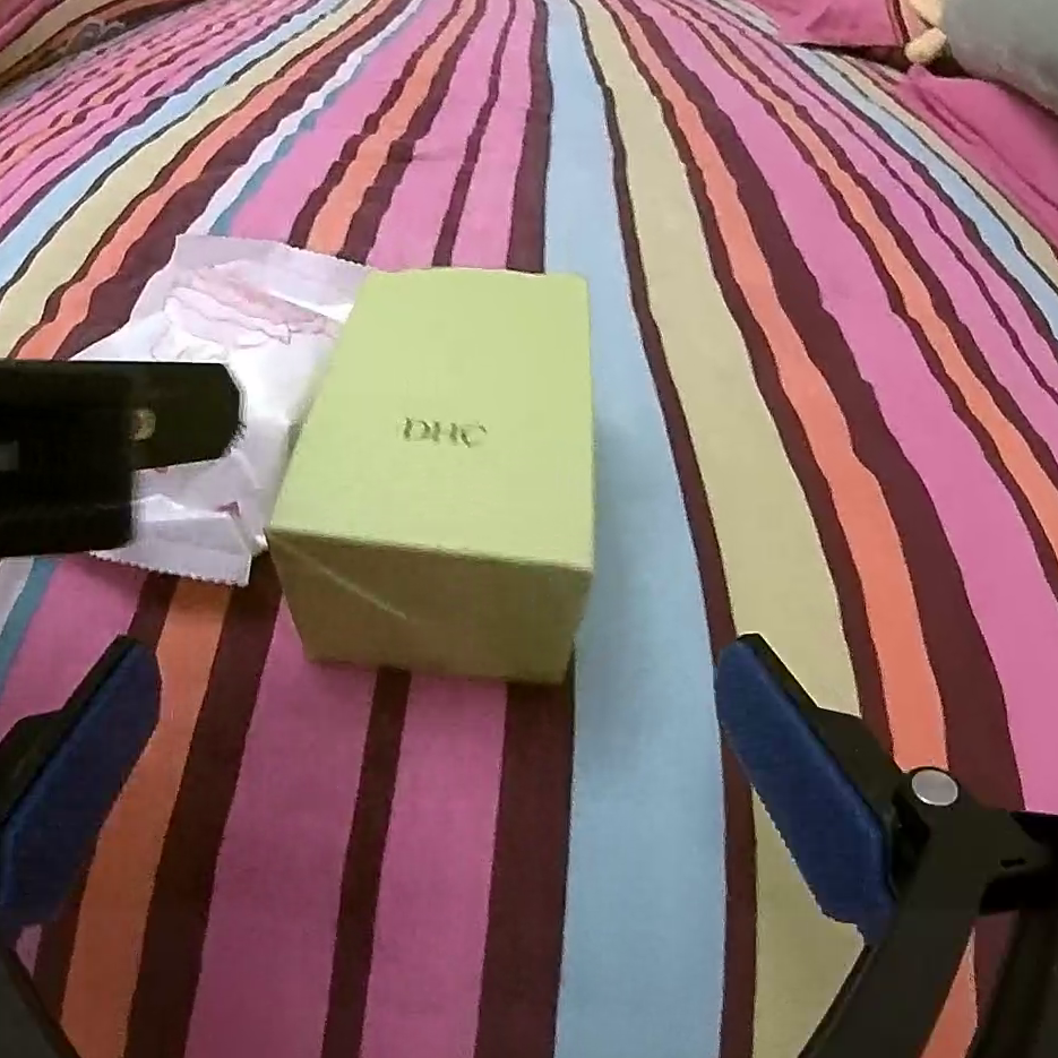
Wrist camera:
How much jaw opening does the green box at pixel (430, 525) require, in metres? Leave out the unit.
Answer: 0.054
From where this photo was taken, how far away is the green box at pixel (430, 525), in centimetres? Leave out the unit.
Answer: 11.4
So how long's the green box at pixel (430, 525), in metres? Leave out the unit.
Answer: 0.092
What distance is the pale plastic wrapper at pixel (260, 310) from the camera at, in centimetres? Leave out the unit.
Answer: 18.4
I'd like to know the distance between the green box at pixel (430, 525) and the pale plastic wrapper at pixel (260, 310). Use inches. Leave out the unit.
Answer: 3.9
